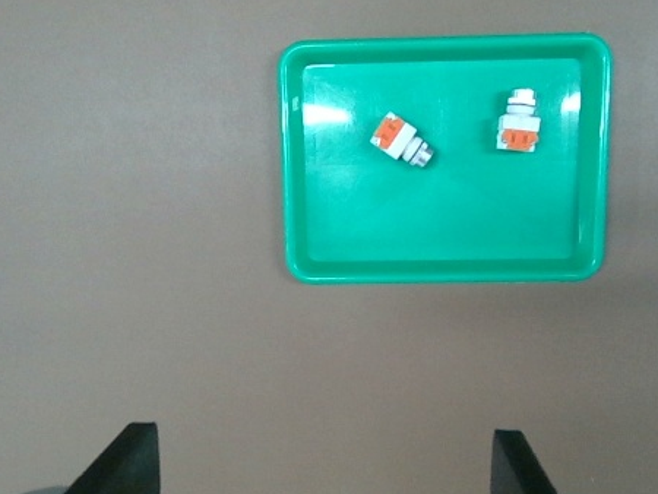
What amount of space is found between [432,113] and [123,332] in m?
0.432

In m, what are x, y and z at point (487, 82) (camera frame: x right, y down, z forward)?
(0.168, -0.174, 0.589)

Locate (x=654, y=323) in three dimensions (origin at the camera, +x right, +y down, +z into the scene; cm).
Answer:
(36.7, 8.7, 61.4)

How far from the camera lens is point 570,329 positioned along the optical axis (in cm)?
62.4

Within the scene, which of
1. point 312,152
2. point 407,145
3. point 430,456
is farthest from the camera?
point 430,456

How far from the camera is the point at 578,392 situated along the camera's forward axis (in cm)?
63.5

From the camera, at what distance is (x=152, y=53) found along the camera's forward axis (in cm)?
61.8

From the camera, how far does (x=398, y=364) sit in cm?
65.0

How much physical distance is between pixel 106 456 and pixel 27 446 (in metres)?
0.689

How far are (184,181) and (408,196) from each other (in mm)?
248

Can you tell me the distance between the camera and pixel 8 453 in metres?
0.716

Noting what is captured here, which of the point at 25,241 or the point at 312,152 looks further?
the point at 25,241

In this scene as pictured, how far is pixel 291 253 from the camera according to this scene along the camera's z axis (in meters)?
0.619

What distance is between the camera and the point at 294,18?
597mm

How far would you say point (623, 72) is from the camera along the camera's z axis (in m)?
0.573

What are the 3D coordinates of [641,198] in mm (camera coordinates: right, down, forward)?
(339, -53, 593)

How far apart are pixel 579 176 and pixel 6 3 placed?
2.102 feet

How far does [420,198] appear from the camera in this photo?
616mm

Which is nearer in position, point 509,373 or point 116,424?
point 509,373

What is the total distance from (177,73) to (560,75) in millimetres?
407

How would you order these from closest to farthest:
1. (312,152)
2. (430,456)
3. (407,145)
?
(407,145) → (312,152) → (430,456)

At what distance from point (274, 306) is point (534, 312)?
0.967 ft

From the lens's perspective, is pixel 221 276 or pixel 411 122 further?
pixel 221 276
